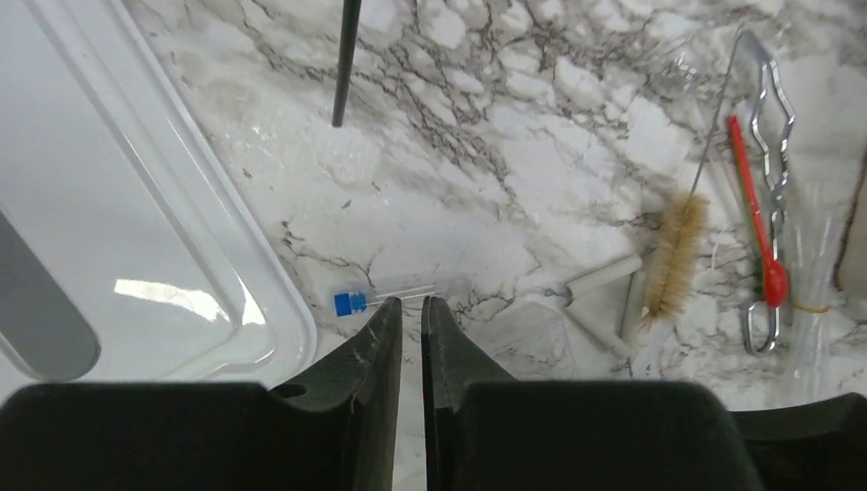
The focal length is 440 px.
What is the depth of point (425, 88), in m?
0.257
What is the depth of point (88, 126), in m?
0.208
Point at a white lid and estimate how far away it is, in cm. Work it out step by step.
Pixel: (125, 210)
Edges: (36, 256), (211, 151)
Apparent size = sqrt((211 - 36)^2 + (256 - 151)^2) = 204 px
Real size: about 9.4 cm
Depth = focal length * real size / apparent size = 440 * 9.4 / 204 = 20.3 cm
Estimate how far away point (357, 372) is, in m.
0.083
